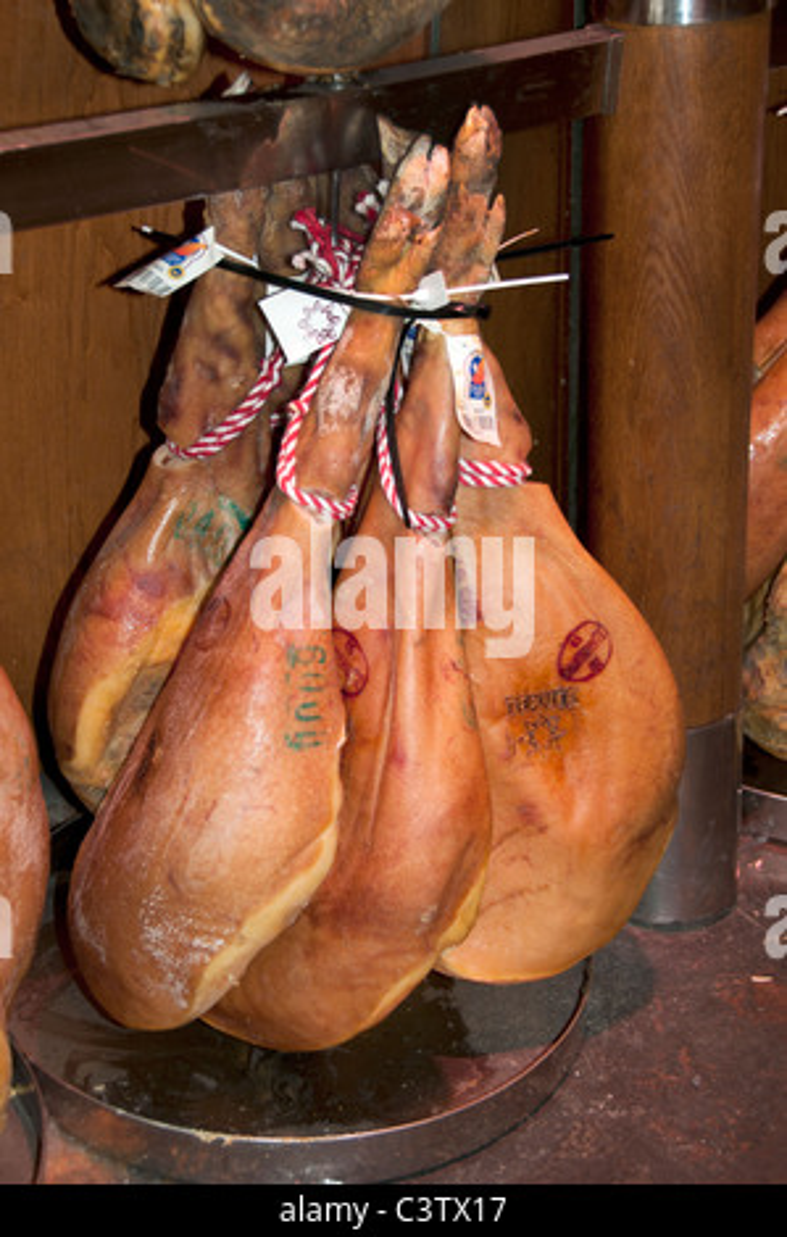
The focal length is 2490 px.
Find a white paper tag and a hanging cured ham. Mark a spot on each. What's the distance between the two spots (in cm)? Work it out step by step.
White paper tag: pixel (472, 388), depth ≈ 196.5 cm
Hanging cured ham: pixel (398, 717), depth ≈ 197.2 cm
Difference across the image ≈ 26.7 cm
Depth difference = 197.2 - 196.5 = 0.7 cm
Straight-line distance = sqrt(difference across the image^2 + depth difference^2) = sqrt(26.7^2 + 0.7^2) = 26.7 cm
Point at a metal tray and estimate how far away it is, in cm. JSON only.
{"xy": [296, 1093], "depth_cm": 209.5}
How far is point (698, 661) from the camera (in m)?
2.35
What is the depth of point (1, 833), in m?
1.90
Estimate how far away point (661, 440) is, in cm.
226.2
